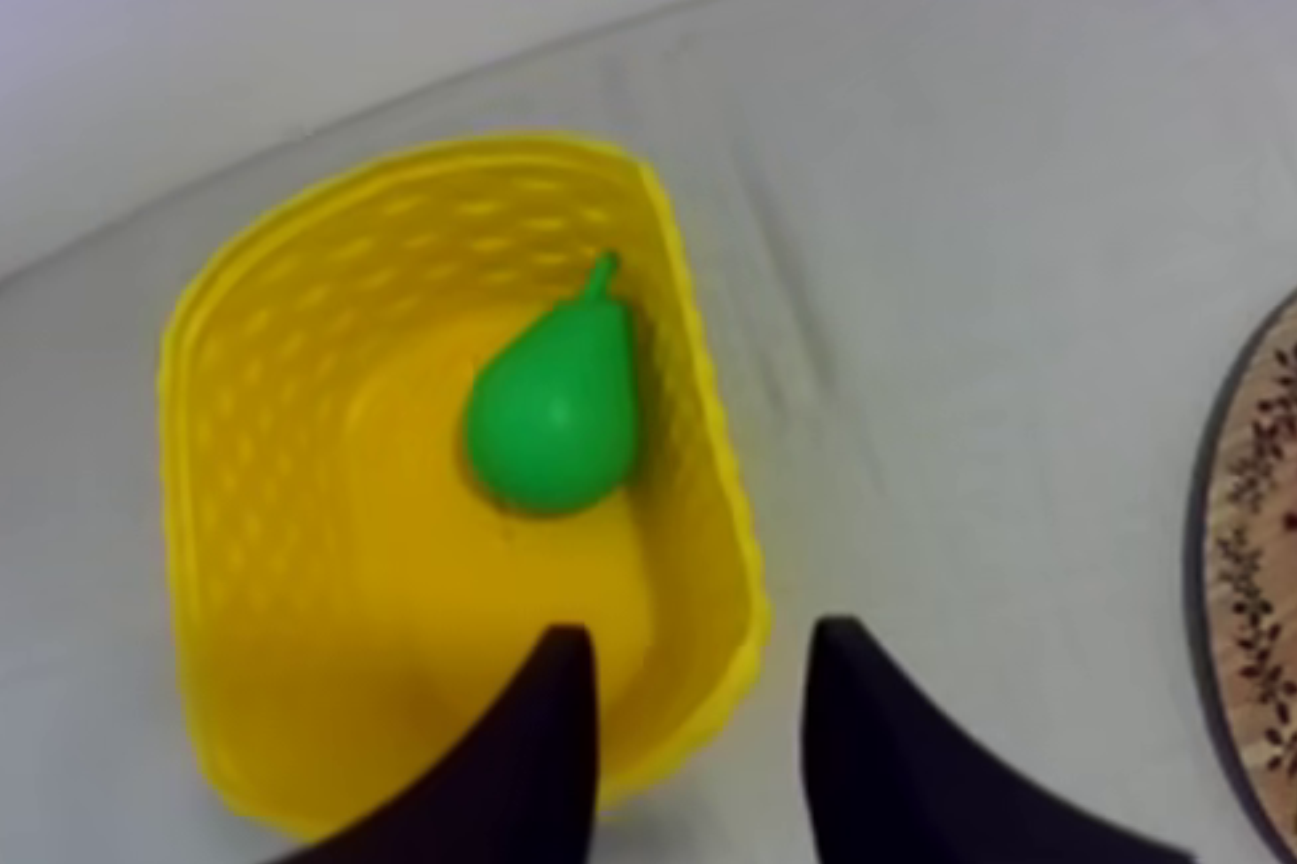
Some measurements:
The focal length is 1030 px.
will need to grip the pear at (554, 413), how wide is it
Measure in m. No need to be exact. roughly 0.06 meters
How far is the pear at (554, 413) located from the board at (1271, 471)? Measure in m. No need to be exact. roughly 0.28 meters
The board at (1271, 471) — depth? Measure in m. No need to be exact. roughly 0.37 meters
what depth is the basket at (259, 338) at
Measure in m. No need to be exact. roughly 0.36 meters
